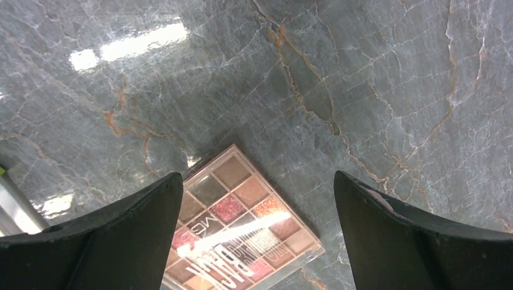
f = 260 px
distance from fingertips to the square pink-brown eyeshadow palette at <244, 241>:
5.9 cm
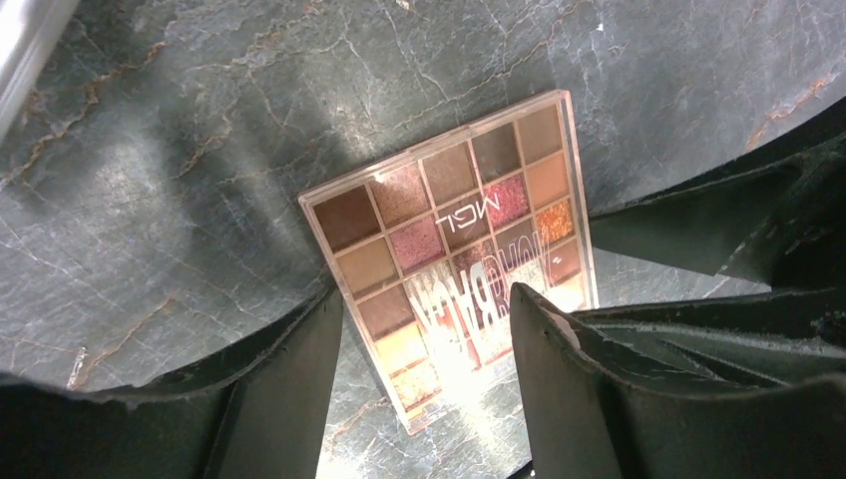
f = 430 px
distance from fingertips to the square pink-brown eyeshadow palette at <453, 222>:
2.9 cm
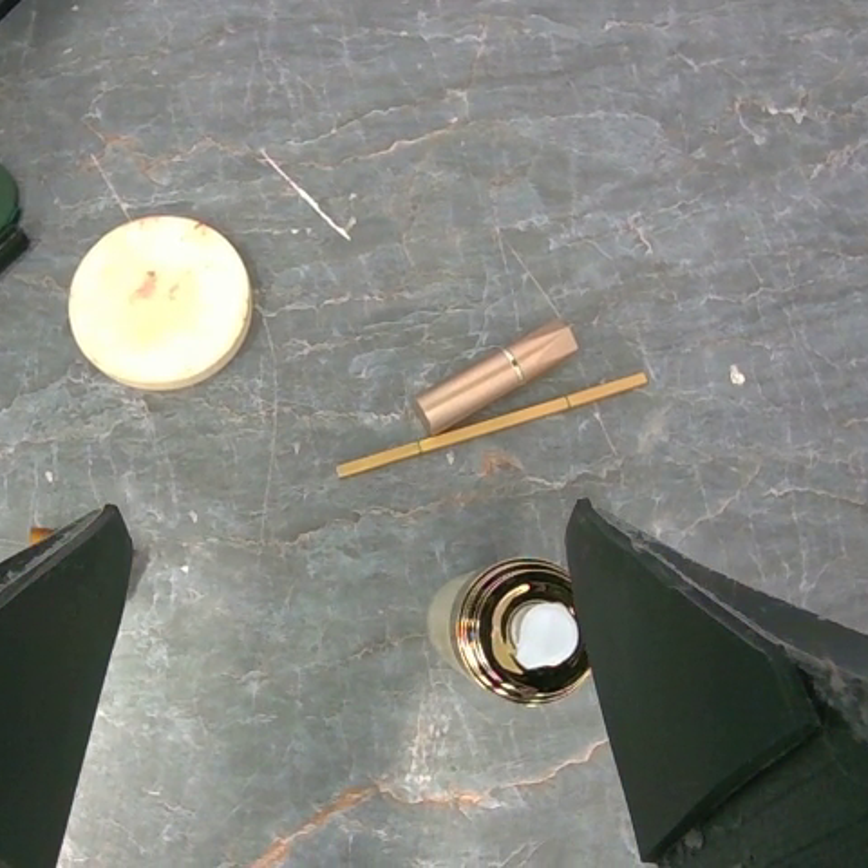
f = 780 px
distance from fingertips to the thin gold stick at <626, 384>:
26.0 cm
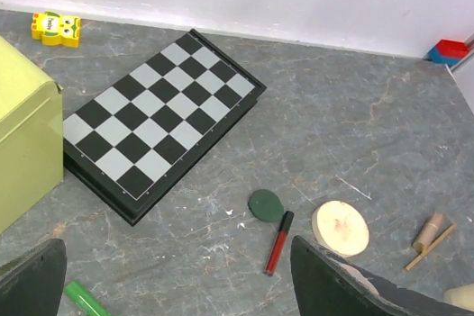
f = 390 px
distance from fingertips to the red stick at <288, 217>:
44.2 cm
